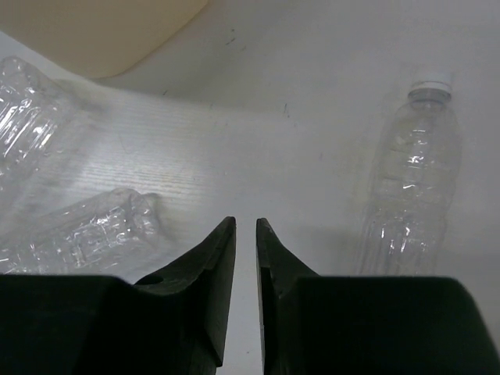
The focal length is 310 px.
Q: If the robot picked up the bottle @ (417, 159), which horizontal direction would it need to carry it to reach the cream-beige bin @ (96, 38)?
[A] right
[B] left
A: B
Q: Looking at the frame, which way is the cream-beige bin @ (96, 38) from the bottle, up or down?
[A] up
[B] down
A: A
